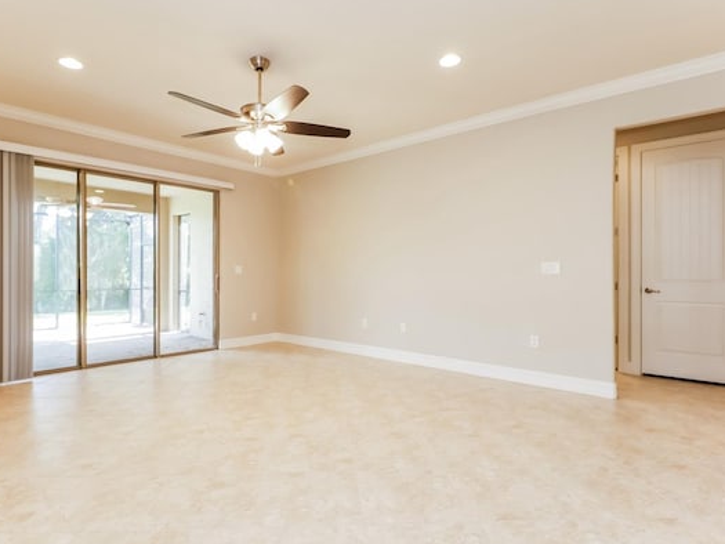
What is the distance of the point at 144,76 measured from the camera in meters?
3.57

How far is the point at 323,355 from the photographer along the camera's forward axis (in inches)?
230

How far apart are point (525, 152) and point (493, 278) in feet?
4.51

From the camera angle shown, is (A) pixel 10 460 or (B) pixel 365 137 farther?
(B) pixel 365 137

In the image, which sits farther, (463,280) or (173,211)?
(173,211)

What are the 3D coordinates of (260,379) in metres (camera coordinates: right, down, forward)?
(-1.12, 1.16, 4.56)

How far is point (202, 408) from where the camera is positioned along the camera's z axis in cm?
356

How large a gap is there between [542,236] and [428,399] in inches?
80.5

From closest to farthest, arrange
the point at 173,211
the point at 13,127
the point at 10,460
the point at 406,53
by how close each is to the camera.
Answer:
the point at 10,460, the point at 406,53, the point at 13,127, the point at 173,211

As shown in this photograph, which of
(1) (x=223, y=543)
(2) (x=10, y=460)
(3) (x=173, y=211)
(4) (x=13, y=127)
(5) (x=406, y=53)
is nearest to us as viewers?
(1) (x=223, y=543)

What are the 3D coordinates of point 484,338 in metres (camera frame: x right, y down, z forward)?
(1.35, 0.75, 4.87)

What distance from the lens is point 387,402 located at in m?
3.82

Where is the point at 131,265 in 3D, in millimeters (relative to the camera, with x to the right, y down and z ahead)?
(-3108, -86, 5498)

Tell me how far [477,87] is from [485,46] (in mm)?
767

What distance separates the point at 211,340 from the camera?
6.35 m

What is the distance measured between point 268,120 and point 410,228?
2.73 meters

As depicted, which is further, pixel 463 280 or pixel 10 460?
pixel 463 280

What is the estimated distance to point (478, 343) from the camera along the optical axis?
491cm

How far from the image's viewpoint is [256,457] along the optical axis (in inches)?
104

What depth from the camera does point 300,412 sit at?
3517mm

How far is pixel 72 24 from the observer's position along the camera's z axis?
2.77 m

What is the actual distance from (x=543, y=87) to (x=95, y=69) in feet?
13.1

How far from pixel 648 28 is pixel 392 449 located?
3.43 meters
